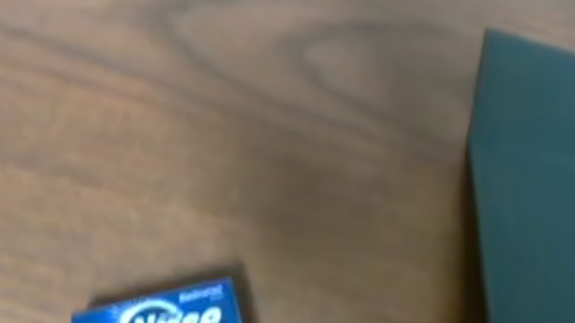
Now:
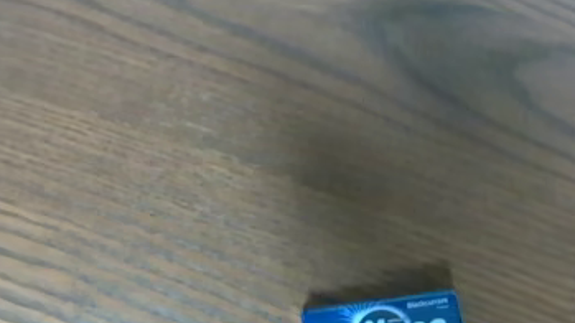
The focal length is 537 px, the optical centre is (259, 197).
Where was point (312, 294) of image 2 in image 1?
[94, 298]
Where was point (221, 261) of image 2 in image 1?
out of view
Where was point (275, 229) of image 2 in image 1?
[54, 234]
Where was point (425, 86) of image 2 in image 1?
[212, 74]
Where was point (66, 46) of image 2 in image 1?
out of view
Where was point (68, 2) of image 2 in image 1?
out of view
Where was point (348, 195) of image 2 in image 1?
[132, 191]
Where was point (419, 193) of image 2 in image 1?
[206, 183]
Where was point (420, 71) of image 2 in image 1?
[207, 60]
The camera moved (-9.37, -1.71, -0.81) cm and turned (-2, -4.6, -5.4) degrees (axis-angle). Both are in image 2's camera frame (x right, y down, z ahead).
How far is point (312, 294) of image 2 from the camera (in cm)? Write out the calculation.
Same point in image 1: (94, 298)
Lens distortion: small
Without the rotation = (94, 298) rotated by (2, 4.6, 5.4) degrees = (133, 263)
Disparity in x = 133 - 312 = -179 px
Pixels from centre = 133 - 259 = -126 px
Depth = (focal length × move right - pixels from centre × move ahead) / disparity = (537 × (-9.37) - (-126) × (-0.81)) / (-179) = (-5031.69 - 102.06) / (-179) = -5133.75 / (-179) = 28.7 cm
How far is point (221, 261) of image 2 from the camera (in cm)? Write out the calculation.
Same point in image 1: out of view, so can't triangulate
Depth ≈ 28.8 cm
